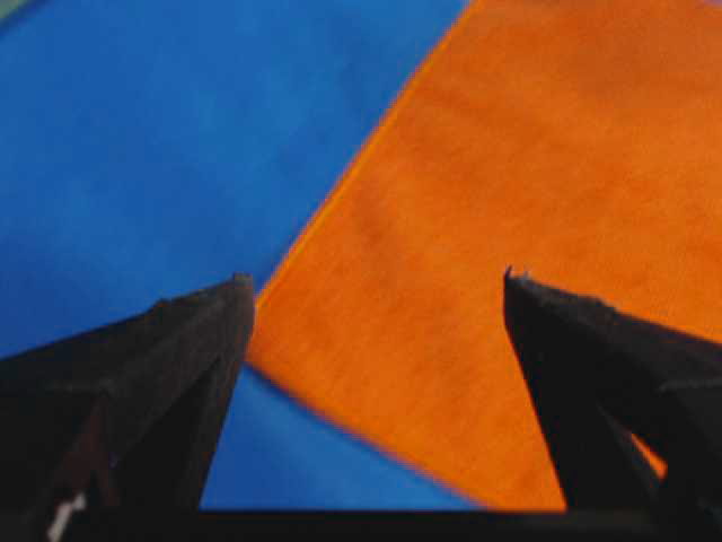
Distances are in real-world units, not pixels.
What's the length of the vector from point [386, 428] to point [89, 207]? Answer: Approx. 0.135 meters
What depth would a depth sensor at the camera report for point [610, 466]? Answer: Approx. 0.111 meters
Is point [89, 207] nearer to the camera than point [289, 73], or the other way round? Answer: Point [89, 207]
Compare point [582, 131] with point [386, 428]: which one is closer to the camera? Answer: Point [386, 428]
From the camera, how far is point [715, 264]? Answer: Approx. 0.279 meters
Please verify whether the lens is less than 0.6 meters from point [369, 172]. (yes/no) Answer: Yes
